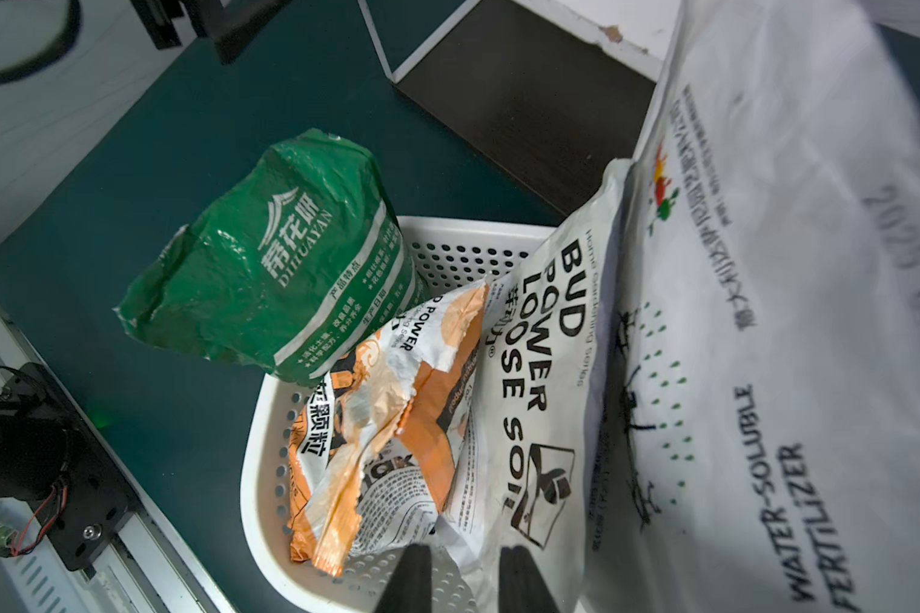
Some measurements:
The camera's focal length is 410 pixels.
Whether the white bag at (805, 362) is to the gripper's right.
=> Yes.
